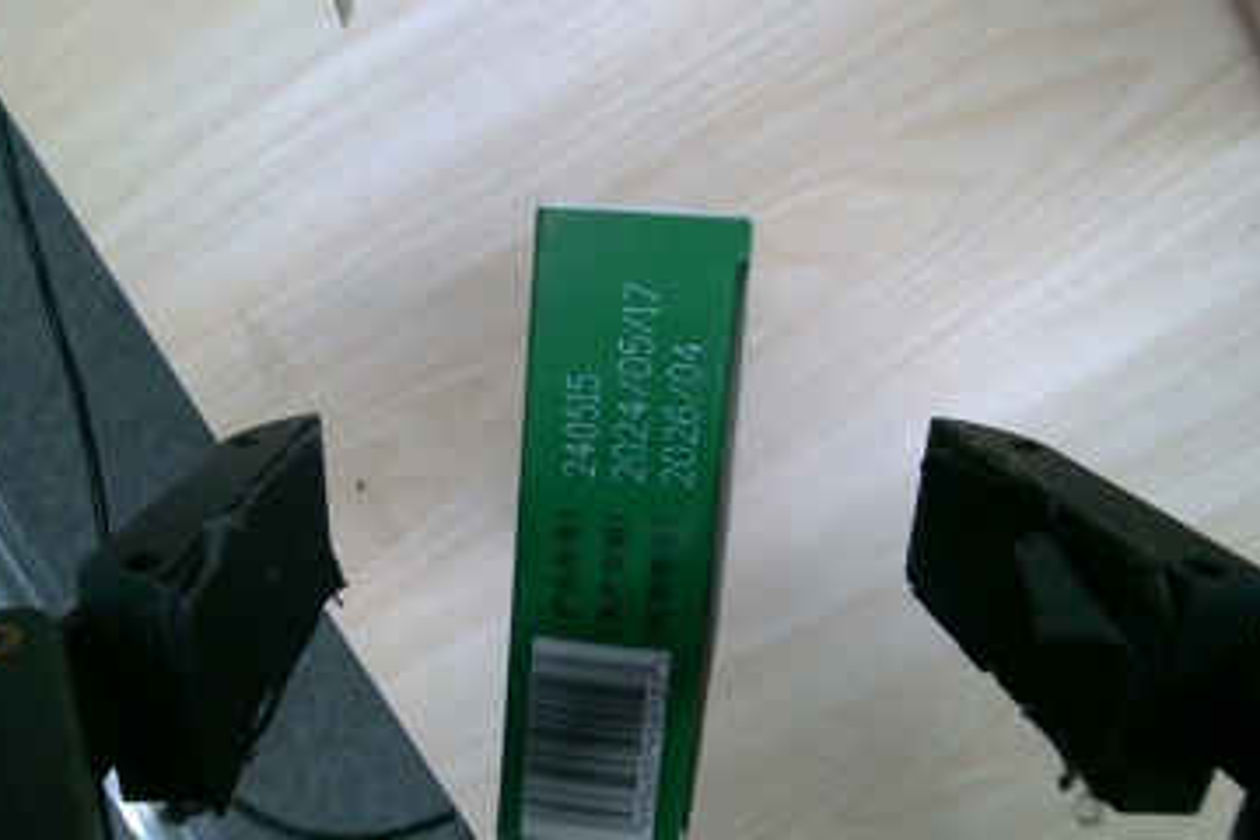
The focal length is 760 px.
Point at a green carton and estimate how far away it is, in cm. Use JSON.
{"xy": [638, 271], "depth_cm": 9.8}
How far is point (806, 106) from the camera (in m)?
0.225
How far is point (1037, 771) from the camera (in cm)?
24.8
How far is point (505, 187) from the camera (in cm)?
23.5
